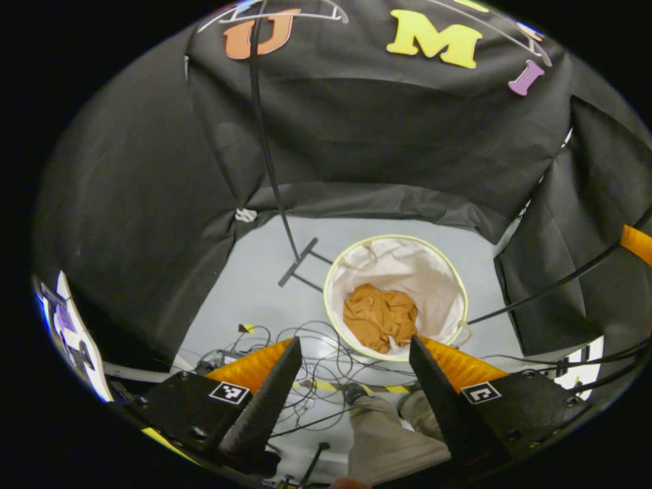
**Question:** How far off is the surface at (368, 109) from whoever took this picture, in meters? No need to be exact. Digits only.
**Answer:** 0.67

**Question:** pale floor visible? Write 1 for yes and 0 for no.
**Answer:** 1

